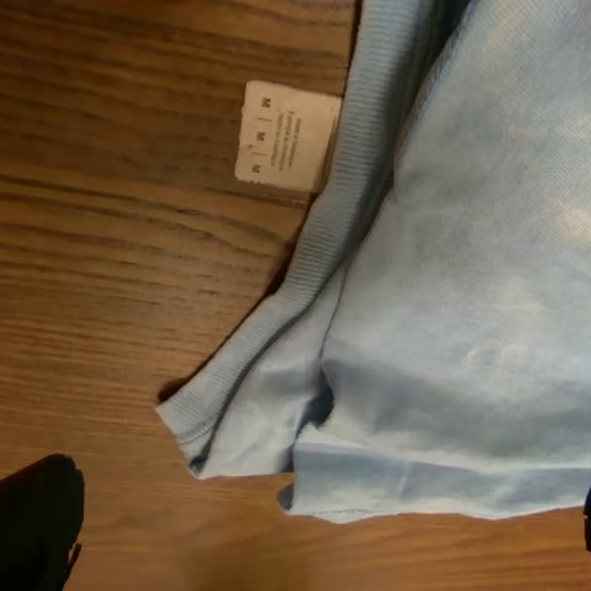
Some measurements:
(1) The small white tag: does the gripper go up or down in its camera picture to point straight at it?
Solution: Up
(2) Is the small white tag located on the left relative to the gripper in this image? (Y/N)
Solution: Y
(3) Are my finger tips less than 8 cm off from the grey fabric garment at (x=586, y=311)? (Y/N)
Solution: N
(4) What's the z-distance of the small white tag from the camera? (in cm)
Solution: Roughly 13.7 cm
